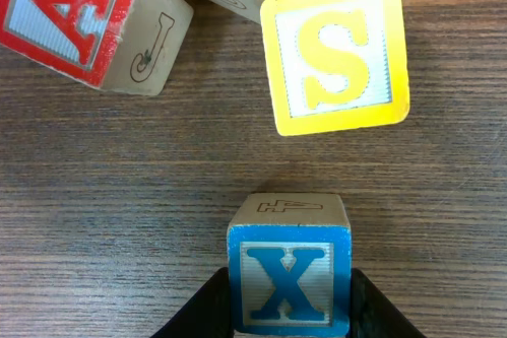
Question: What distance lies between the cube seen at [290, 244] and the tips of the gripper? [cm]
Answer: about 2.2 centimeters

